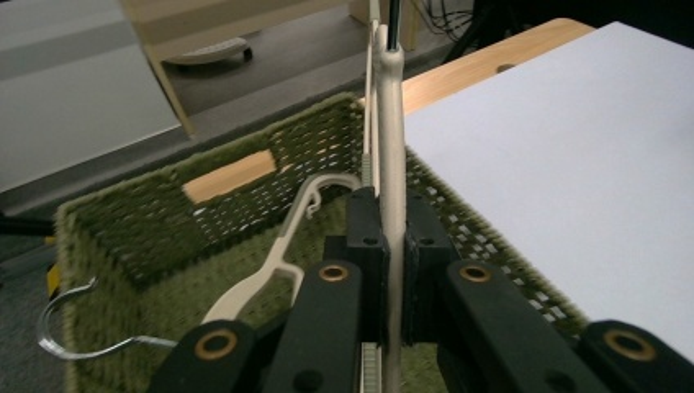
How far does pixel (274, 284) lie from the point of view of this shot in mm? Roughly is fine.
Around 337 mm
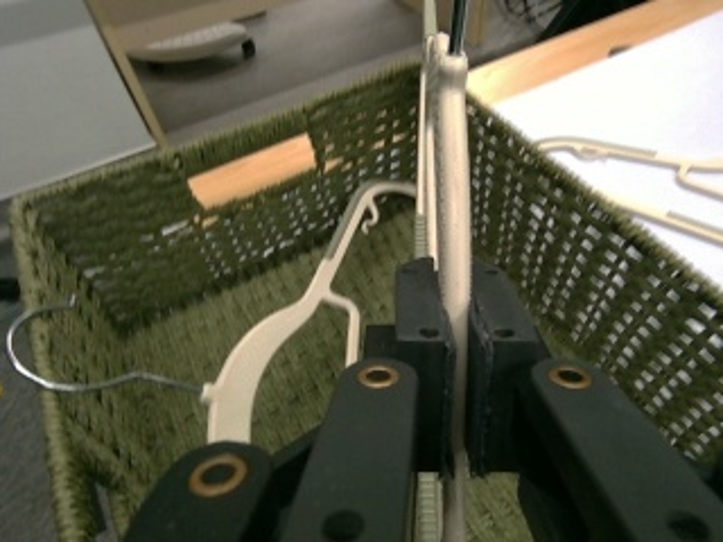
How far does pixel (249, 127) lie from the point of view of this shot in mm? Roughly is fine.
Around 297 mm
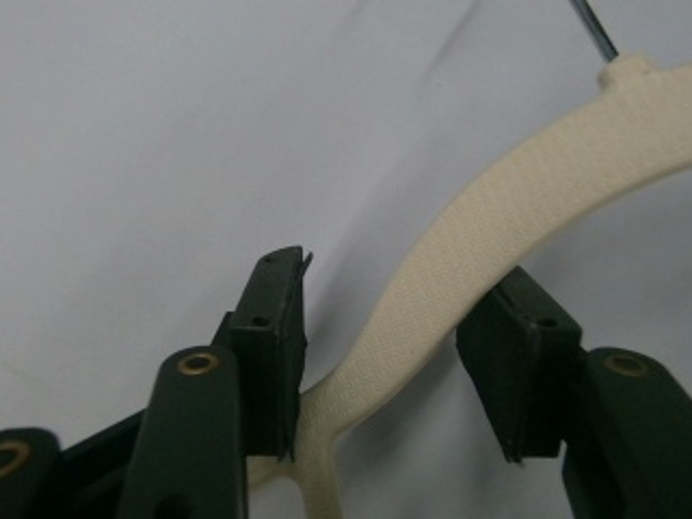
How far does the cream shoulder at (478, 249) lie from the point of view of this shot in mm? Roughly is fine.
Around 69 mm
